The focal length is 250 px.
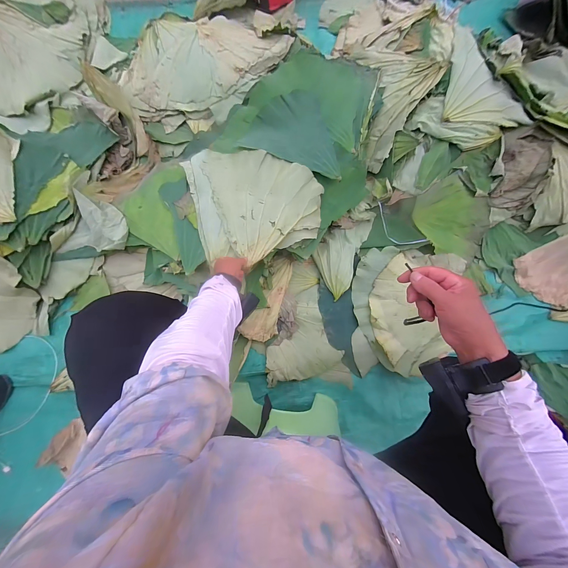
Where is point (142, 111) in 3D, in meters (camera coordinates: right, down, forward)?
(-0.430, -0.522, 0.768)

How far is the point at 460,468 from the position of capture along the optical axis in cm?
40.7

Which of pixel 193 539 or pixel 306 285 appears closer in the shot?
pixel 193 539

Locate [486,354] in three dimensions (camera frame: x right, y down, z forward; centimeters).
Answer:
(23.3, 8.1, 29.2)

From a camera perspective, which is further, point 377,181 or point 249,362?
point 377,181

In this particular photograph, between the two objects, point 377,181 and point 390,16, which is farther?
point 390,16

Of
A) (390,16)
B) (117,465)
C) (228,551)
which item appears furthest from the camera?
(390,16)

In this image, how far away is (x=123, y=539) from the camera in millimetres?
110

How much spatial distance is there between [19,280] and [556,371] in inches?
60.39

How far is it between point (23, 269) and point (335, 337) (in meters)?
0.882

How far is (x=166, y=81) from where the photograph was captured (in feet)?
2.490

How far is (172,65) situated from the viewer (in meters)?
0.758

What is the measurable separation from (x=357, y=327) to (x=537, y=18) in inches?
47.81

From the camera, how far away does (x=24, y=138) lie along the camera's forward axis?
74.0 cm

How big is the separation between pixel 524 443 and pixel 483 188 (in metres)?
0.775

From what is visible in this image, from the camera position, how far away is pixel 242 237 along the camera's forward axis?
63.1cm

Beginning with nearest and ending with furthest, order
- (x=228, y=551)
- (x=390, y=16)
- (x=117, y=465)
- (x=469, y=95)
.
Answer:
1. (x=228, y=551)
2. (x=117, y=465)
3. (x=469, y=95)
4. (x=390, y=16)

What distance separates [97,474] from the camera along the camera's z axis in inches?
6.31

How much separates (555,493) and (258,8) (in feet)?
4.630

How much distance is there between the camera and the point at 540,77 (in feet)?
2.724

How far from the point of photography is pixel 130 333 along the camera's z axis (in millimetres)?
345

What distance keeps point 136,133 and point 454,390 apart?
98.0 centimetres

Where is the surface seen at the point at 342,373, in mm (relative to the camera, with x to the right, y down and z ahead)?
(172, 264, 745)
